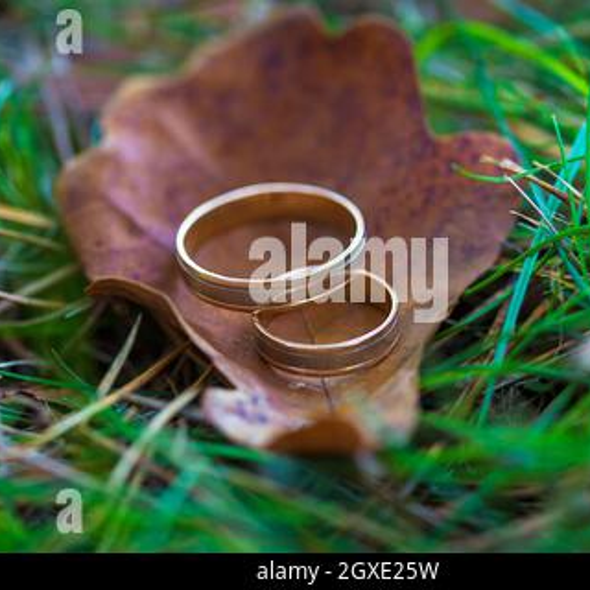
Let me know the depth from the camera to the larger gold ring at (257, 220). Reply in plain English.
I'd say 15.6 cm.
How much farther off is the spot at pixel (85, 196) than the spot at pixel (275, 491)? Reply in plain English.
It's 2.9 cm deeper.
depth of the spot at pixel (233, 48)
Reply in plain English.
Its depth is about 16.2 cm.
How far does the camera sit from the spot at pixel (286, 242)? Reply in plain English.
The camera is 15.4 cm from the spot at pixel (286, 242).
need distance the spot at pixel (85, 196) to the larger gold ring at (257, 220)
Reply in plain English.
Roughly 2.0 cm.
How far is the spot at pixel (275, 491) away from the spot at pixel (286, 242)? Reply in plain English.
Roughly 4.0 cm.
